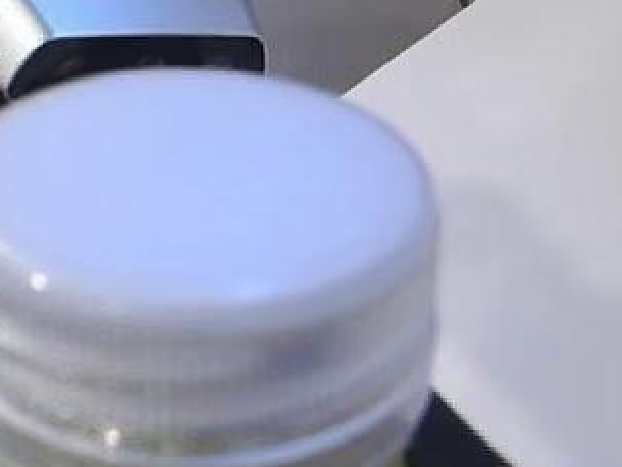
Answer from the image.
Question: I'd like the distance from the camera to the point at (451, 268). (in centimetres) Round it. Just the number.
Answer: 64

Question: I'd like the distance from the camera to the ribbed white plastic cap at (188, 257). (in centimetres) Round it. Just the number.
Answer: 7

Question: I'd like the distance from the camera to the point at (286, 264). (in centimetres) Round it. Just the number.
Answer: 7

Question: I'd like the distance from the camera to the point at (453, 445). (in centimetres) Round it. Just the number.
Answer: 9

